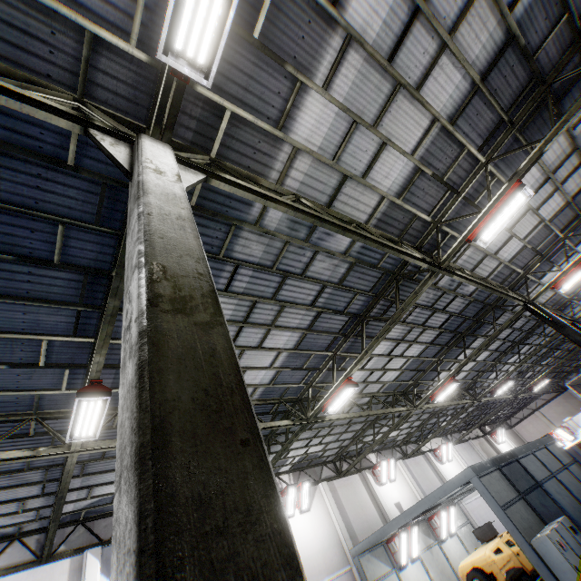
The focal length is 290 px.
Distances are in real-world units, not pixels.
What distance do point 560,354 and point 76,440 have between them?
34862 mm

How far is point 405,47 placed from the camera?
536 cm

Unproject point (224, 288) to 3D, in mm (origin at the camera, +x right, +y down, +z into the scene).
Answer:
(-1635, -56, 7219)

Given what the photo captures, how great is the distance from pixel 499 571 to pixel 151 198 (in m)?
17.7

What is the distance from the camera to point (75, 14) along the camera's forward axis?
11.9 ft

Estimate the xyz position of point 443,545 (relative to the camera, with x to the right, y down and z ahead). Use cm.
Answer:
(873, 1453, 1658)

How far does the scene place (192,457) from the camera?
0.92 meters

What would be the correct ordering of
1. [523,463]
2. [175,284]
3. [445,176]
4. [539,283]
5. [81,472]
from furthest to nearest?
[539,283] > [523,463] > [81,472] > [445,176] > [175,284]

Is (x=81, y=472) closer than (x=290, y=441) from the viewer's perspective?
Yes

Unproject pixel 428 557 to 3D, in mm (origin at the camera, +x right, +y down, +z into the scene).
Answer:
(7417, 14322, 15562)

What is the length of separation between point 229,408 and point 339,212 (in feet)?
21.7

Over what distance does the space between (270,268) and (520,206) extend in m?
6.41

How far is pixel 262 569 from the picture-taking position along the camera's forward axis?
78 cm

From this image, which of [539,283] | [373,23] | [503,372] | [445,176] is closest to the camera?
[373,23]

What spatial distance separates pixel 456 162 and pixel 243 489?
8783mm

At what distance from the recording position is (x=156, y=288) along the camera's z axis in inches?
58.1

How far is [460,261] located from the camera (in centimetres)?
1053

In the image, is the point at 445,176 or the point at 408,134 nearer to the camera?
the point at 408,134

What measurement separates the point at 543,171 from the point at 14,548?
72.7 feet

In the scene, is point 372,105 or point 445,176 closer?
point 372,105

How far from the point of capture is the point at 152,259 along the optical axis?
5.45 feet

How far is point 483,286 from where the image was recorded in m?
9.83

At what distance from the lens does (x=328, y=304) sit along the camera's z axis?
30.2 ft
